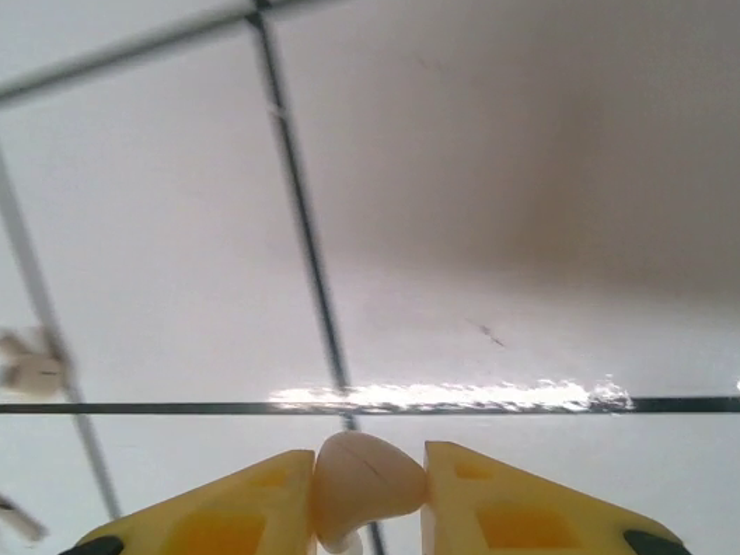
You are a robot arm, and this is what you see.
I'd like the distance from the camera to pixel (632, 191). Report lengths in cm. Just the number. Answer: 11.0
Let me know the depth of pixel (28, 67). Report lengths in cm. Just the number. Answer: 14.9
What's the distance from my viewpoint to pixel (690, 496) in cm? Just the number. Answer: 12.5
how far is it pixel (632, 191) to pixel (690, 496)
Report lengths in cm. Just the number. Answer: 7.0
